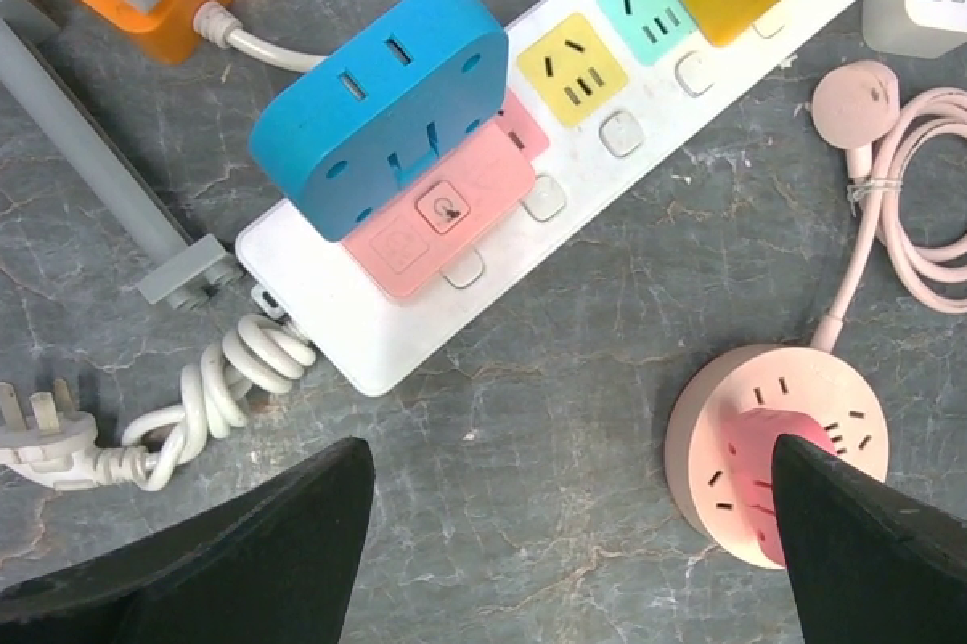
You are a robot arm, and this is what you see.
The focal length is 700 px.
Quick one, camera's view: which side of the white power strip near x=375, y=333 is farther from the gripper, left or right? -> left
In 'the white power strip near x=375, y=333 is ___ the camera than the blue adapter near x=403, y=92', which phrase, farther from or closer to, would make the sentence wrong? -> closer to
Of the statements the blue adapter near x=403, y=92 is nearer or the white power strip near x=375, y=333 is nearer, regarding closeness to the lens, which one holds? -> the blue adapter is nearer
